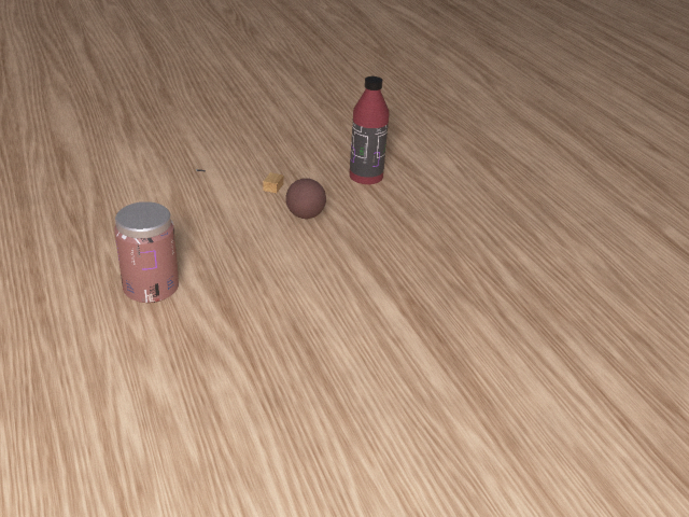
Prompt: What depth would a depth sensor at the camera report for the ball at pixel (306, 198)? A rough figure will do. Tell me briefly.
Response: About 125 cm.

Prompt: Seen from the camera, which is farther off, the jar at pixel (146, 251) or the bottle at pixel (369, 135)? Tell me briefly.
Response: The bottle is further away.

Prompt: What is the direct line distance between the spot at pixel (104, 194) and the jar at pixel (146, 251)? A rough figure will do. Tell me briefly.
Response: Around 33 cm, point to point.

